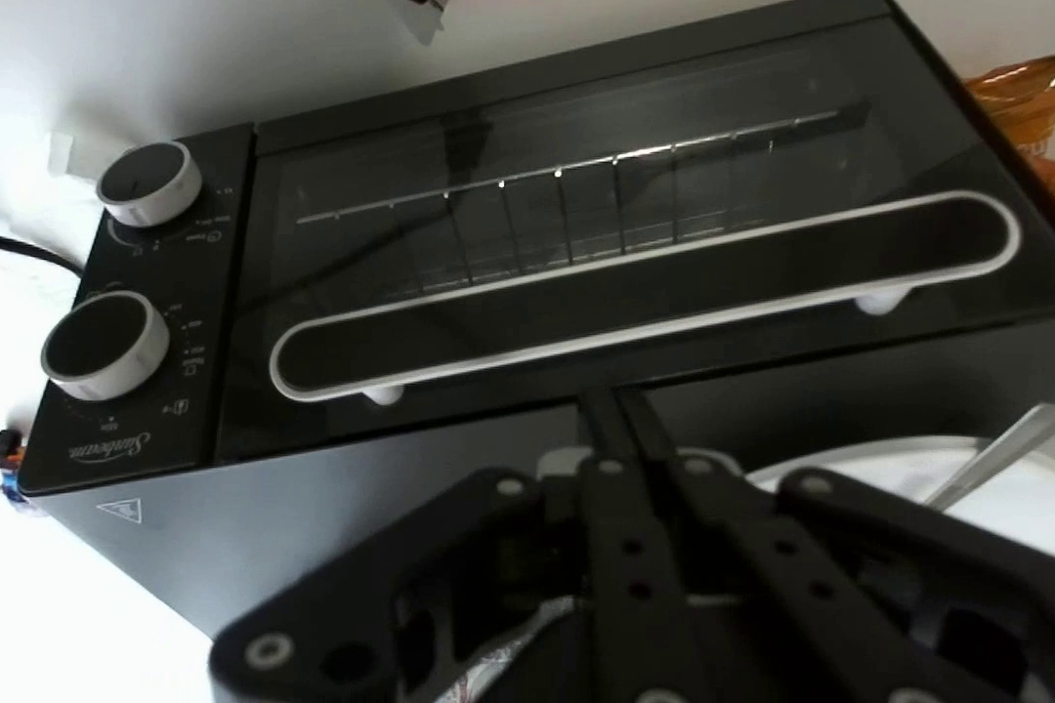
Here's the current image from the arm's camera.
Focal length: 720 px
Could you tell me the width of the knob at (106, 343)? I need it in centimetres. 4.3 centimetres
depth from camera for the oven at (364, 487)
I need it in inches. 9.9 inches
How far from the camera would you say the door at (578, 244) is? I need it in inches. 11.0 inches
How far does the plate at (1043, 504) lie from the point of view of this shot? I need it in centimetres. 23.7 centimetres
